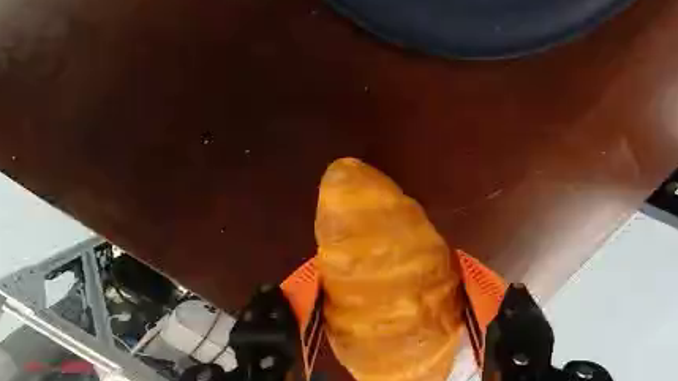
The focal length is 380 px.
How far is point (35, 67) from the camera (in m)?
0.213
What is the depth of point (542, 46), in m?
0.209
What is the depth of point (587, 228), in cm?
25.4
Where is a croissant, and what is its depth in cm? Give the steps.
Location: (386, 264)
Edges: (325, 299), (458, 283)
Span in the image = √((458 − 325)² + (299 − 283)²) = 134 px
Physical span ≈ 5.6 cm
Distance from the camera = focal length × physical span / span in the image = 380 × 5.6 / 134 = 15.9 cm
